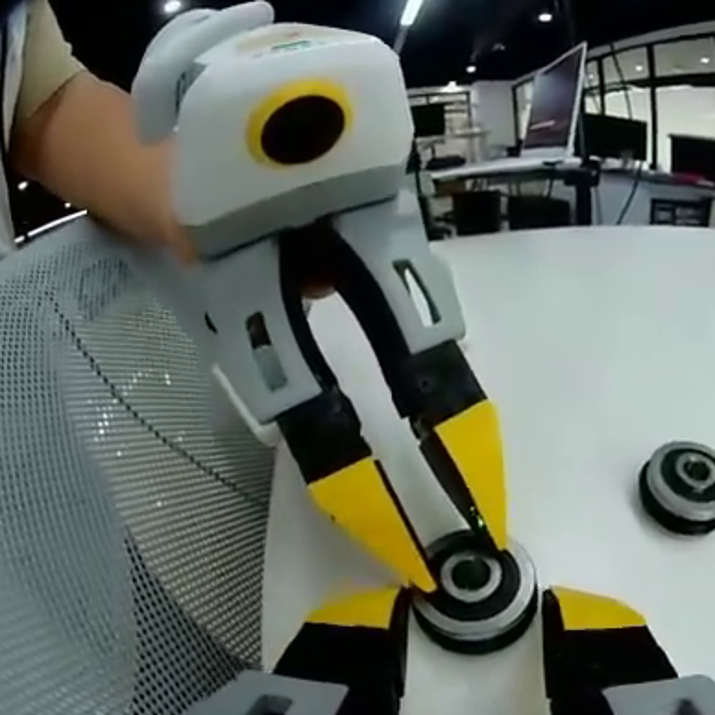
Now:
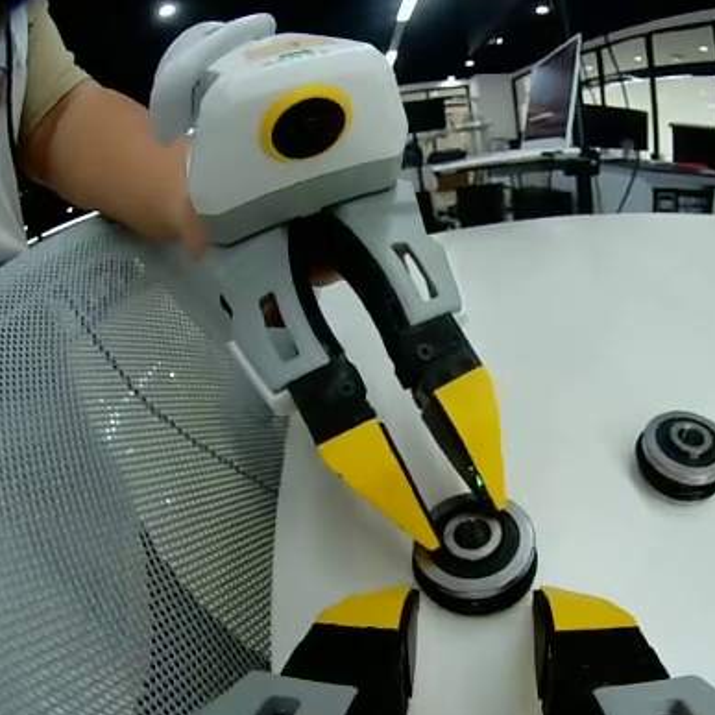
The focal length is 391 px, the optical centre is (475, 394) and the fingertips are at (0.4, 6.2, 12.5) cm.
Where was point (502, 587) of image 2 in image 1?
[501, 629]
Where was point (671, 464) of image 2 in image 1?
[675, 499]
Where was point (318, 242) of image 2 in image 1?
[312, 257]
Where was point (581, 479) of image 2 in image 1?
[582, 510]
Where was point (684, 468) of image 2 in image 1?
[688, 503]
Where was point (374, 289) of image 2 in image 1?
[371, 309]
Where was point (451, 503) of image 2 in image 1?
[449, 539]
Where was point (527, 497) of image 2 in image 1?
[528, 534]
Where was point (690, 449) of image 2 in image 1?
[695, 483]
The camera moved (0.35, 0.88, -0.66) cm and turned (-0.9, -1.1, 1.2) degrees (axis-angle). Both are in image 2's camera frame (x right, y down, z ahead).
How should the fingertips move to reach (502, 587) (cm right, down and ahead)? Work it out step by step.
Same point in image 1: (501, 629)
Lens distortion: too large to triangulate
Depth by eye ≈ 11.2 cm
Right of the camera ≈ 0.8 cm
Down from the camera ≈ 6.0 cm
Offset = (right, down, depth) - fingertips = (0.8, 6.0, 11.2) - (0.4, 6.2, 12.5) = (0.4, -0.2, -1.3) cm
Would the fingertips close on that exact spot? yes
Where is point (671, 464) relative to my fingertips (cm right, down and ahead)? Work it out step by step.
Same point in image 1: (675, 499)
Lens distortion: too large to triangulate
Depth by eye ≈ 14.1 cm
Right of the camera ≈ 7.8 cm
Down from the camera ≈ 2.8 cm
Offset = (right, down, depth) - fingertips = (7.8, 2.8, 14.1) - (0.4, 6.2, 12.5) = (7.4, -3.4, 1.6) cm
Would the fingertips close on that exact spot? no
